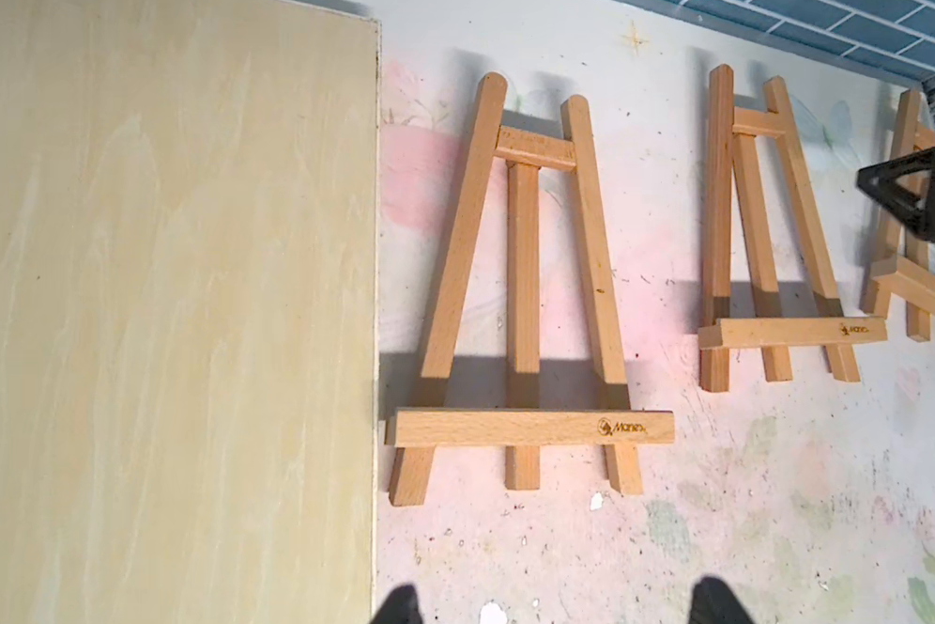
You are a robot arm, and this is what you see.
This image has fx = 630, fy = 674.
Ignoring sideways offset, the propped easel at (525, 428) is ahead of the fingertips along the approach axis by 0.233 metres.
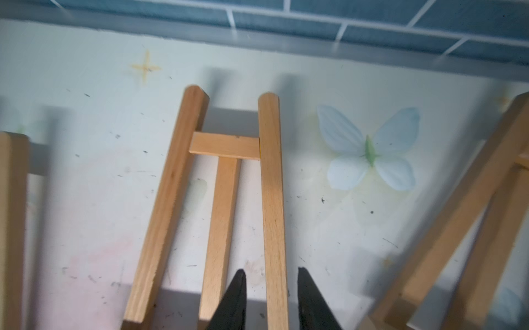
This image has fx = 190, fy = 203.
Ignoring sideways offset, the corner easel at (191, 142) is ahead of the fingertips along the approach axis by 0.098 metres.
